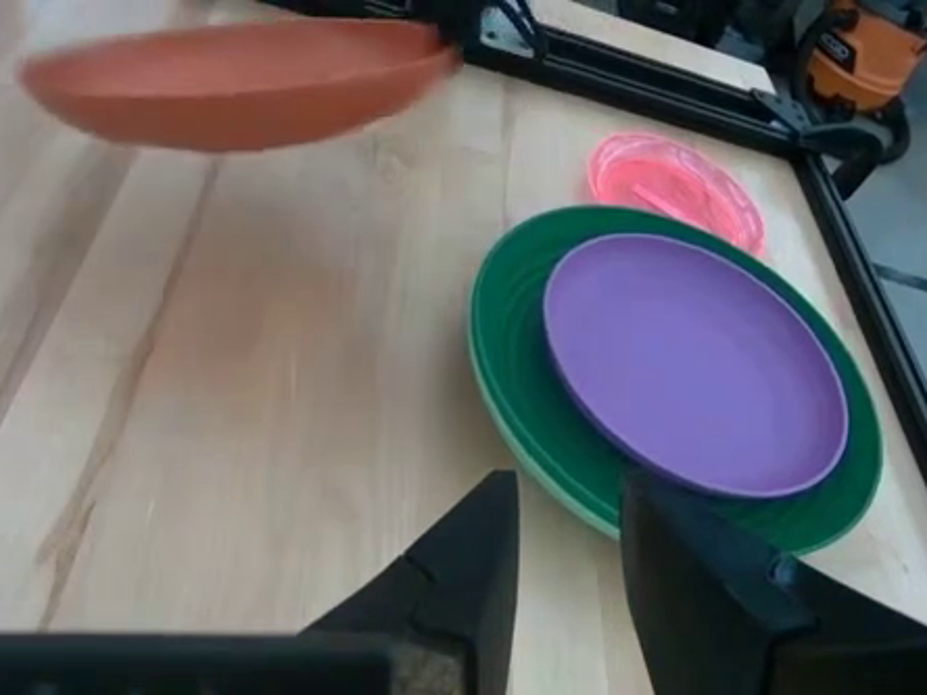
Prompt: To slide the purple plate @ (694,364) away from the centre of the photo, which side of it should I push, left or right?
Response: left

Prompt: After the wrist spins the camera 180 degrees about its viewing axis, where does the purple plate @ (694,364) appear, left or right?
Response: left

